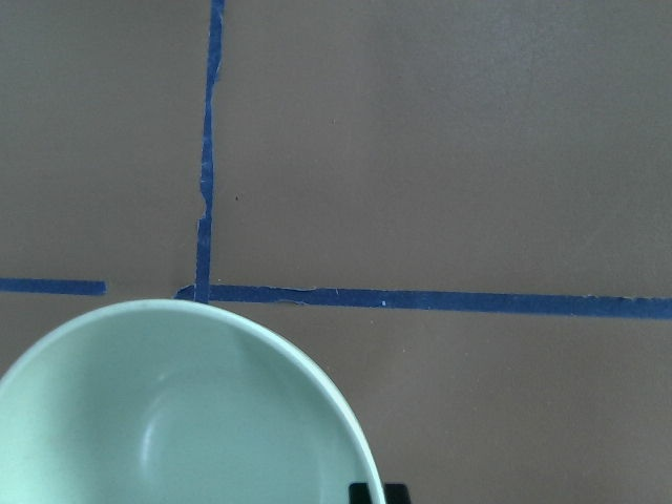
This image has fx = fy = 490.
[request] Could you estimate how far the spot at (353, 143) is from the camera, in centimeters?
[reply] 27.6 cm.
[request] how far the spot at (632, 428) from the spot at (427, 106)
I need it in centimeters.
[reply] 18.9 cm.
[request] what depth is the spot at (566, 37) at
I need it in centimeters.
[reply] 24.7 cm.
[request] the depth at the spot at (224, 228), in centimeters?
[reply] 29.6 cm.
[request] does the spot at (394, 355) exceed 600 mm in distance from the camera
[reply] No.
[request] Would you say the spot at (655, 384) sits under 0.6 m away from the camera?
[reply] Yes.
